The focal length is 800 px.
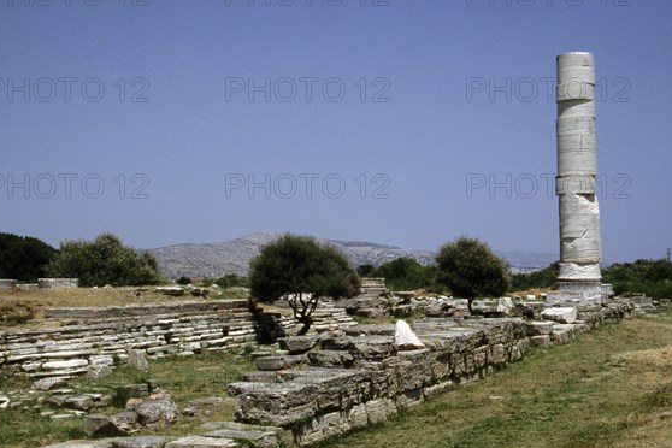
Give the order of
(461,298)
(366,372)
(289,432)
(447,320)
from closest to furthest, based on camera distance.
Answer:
(289,432), (366,372), (447,320), (461,298)

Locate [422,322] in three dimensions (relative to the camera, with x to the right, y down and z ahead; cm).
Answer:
(175, 200, 1634)

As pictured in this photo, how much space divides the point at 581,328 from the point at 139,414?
1400cm

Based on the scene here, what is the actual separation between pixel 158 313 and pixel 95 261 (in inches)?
422

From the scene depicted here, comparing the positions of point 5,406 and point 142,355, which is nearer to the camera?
point 5,406

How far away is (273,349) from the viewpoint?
2011 centimetres

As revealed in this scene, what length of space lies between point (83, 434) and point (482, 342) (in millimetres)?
6885

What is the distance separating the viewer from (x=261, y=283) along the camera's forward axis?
76.6ft

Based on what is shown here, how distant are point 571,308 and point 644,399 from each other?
11193 millimetres

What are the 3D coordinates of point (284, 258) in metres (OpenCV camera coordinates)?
(-1.50, 1.01, 23.55)

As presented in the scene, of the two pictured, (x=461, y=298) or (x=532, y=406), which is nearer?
(x=532, y=406)

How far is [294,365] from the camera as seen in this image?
1230cm

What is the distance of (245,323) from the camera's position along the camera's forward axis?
23.8m

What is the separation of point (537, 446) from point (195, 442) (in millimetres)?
3514

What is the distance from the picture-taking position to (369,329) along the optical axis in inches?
523

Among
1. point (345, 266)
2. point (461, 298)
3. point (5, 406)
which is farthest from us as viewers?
point (461, 298)

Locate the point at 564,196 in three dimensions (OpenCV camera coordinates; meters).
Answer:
(7.77, -0.92, 27.30)

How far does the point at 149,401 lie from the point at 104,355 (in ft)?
26.4

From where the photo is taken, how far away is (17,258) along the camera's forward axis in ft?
143

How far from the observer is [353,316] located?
29.6 meters

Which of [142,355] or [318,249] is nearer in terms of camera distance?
[142,355]

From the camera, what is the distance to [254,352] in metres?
19.9

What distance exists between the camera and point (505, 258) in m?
29.5
